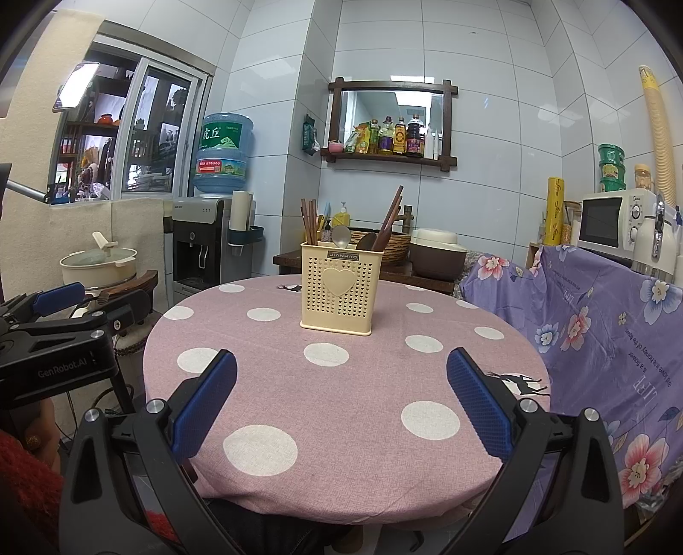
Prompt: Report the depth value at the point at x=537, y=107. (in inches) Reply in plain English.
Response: It's 39.5 in away.

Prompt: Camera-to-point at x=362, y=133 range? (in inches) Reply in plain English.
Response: That's 51.8 in.

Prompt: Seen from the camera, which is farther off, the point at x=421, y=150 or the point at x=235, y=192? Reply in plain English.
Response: That's the point at x=421, y=150.

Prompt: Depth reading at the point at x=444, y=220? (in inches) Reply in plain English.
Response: Roughly 53.6 in from the viewpoint.

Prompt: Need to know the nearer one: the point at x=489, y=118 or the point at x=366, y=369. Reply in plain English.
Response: The point at x=366, y=369, it seems.

